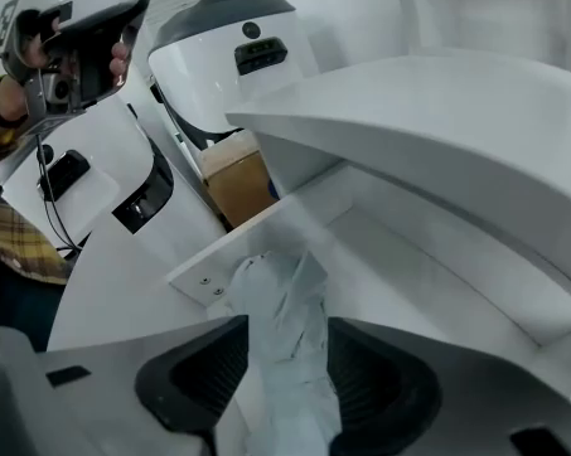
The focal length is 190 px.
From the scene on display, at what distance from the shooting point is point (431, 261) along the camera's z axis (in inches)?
7.99

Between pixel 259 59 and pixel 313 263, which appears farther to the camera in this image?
pixel 259 59

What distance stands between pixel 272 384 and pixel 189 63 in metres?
0.660

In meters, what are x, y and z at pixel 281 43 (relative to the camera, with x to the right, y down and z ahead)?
(-0.012, -0.535, 0.415)

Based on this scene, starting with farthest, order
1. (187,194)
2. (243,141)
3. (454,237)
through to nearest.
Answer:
(187,194)
(243,141)
(454,237)

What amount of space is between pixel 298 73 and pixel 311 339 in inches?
26.60

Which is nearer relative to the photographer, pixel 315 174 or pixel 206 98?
pixel 315 174

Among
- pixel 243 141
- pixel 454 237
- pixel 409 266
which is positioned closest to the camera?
pixel 454 237

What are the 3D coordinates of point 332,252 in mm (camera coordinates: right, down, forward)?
(65, 34, 258)

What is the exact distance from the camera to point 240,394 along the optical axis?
0.582ft

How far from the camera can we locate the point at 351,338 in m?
0.072

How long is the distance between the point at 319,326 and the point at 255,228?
0.132m

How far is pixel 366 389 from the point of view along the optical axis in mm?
61

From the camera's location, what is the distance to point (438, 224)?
0.566 ft

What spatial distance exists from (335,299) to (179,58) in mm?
648

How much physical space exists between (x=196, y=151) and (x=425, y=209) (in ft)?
2.158

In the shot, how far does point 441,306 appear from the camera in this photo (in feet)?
0.551

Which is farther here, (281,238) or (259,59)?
(259,59)

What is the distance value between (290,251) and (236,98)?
46.1 centimetres

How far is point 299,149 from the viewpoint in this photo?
0.226 metres

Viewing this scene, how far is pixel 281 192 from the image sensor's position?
10.03 inches

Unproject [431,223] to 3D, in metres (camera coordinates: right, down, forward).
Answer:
(0.162, -0.004, 0.180)

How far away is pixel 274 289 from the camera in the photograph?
0.567ft
